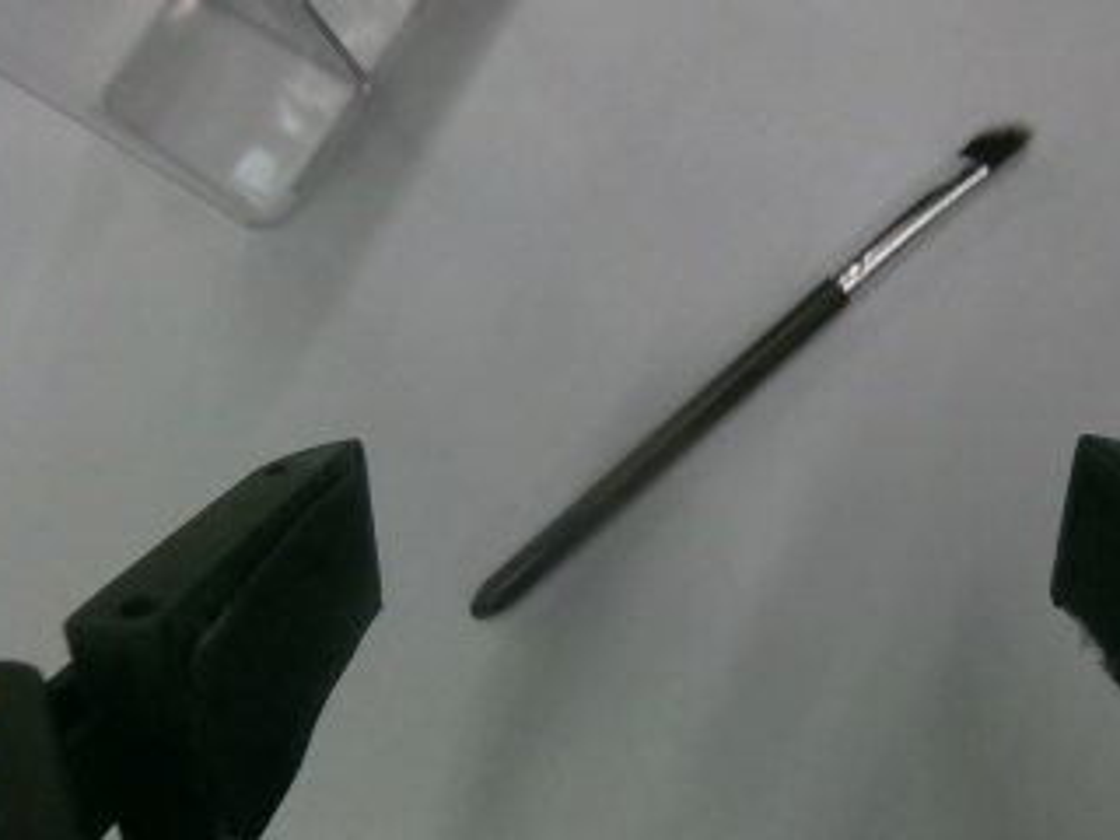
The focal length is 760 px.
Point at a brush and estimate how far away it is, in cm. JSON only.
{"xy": [740, 376], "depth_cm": 16.4}
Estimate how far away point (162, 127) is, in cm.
17.9
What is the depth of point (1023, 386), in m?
0.161
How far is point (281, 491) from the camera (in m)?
0.078
